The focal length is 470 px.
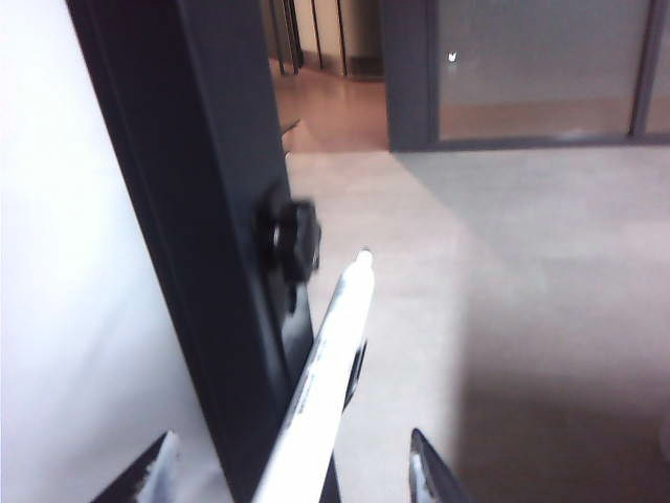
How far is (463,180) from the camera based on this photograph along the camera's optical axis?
2.439 meters

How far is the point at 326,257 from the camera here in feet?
6.198

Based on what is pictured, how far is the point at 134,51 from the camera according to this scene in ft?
0.331

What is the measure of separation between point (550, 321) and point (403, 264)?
0.550 metres

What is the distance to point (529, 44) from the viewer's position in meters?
2.386

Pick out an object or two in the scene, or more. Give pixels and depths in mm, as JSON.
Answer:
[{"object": "marker pen", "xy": [324, 389], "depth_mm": 143}]

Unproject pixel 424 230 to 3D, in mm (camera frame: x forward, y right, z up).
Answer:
(2012, 353, 85)

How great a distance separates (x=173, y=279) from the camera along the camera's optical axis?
5.34 inches

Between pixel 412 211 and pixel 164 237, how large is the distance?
82.62 inches

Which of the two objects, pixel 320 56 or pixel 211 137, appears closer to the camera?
pixel 211 137

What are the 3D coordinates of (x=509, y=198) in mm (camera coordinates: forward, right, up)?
(2198, 775, 237)

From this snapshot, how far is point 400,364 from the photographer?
1.344 meters

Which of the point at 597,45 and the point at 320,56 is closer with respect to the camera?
the point at 597,45

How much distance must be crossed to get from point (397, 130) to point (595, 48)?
1031 millimetres

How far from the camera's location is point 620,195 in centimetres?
212.4

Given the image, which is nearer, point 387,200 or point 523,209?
point 523,209

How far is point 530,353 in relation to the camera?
1332 millimetres

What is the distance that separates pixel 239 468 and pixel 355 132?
2997mm
